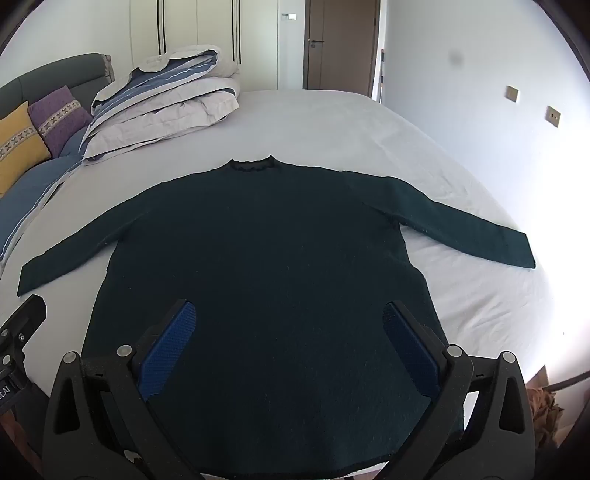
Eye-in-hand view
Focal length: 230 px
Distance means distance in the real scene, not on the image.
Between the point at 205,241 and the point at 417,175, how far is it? ~18.6 in
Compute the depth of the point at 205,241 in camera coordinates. ~11.1 in
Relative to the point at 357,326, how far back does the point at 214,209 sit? ~5.1 in
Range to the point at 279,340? ~7.7 in
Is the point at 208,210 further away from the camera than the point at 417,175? No
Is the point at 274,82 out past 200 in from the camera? No
